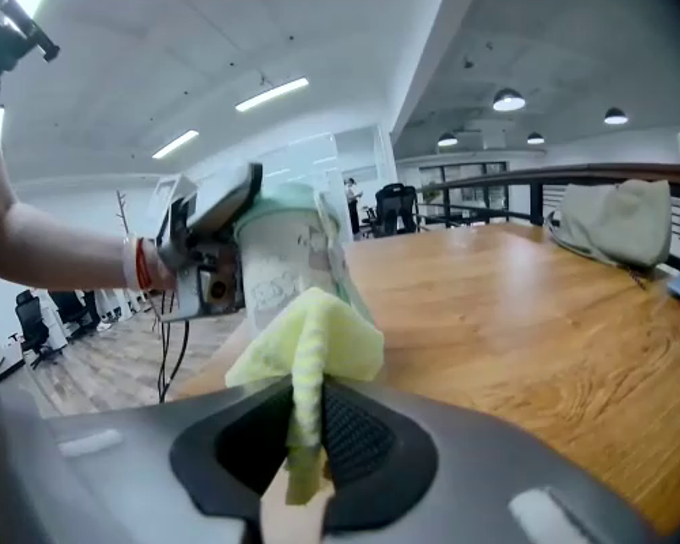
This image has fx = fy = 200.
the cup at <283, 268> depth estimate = 128 millimetres
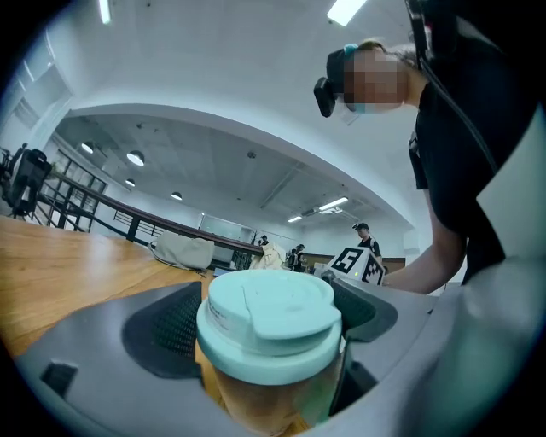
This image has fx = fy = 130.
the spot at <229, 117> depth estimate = 1116 millimetres
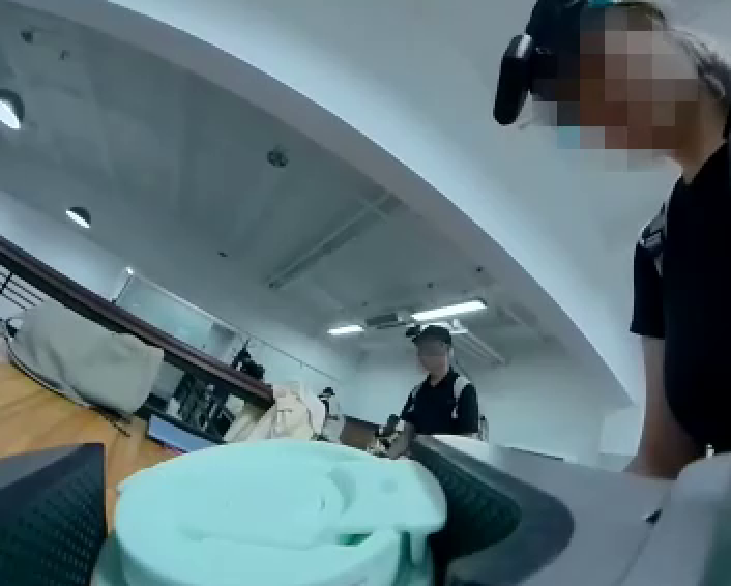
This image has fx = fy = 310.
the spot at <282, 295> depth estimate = 5623 millimetres
